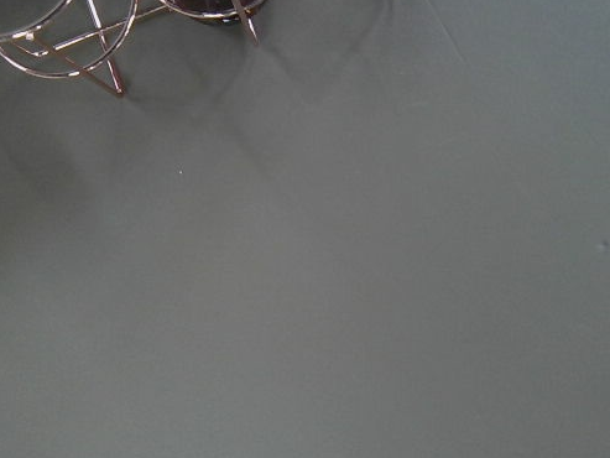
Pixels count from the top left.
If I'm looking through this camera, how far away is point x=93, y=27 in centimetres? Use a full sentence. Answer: The depth of point x=93, y=27 is 37.1 cm.
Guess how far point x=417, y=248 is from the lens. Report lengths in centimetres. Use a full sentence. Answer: Point x=417, y=248 appears at a camera distance of 36.3 cm.
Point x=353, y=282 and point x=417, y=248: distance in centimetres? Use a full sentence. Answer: The Euclidean distance from point x=353, y=282 to point x=417, y=248 measures 4.6 cm.
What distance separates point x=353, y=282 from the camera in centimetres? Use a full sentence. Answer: Measured from the camera, point x=353, y=282 is 36.6 cm away.
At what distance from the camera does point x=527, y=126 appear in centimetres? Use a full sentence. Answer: In camera coordinates, point x=527, y=126 has a depth of 35.8 cm.
